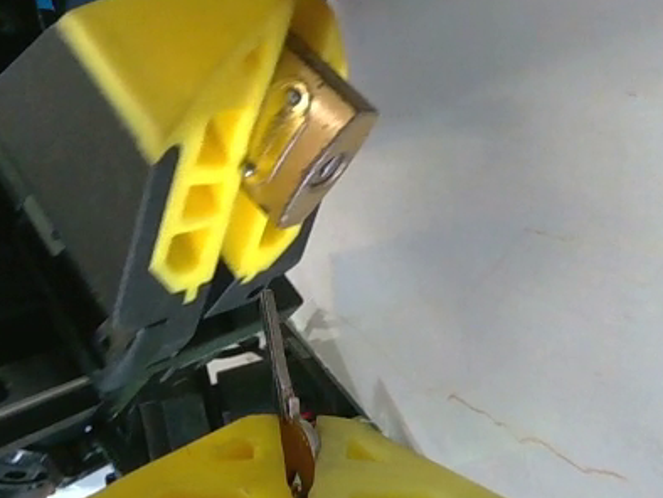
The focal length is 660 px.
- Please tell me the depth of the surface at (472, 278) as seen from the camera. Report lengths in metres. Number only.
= 0.22
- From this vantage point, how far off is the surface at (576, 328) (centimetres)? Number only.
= 17
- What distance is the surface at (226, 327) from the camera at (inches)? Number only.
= 6
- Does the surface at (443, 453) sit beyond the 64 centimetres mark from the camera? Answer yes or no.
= no
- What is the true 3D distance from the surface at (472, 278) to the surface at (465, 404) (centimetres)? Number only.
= 6
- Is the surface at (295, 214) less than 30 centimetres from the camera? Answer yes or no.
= yes
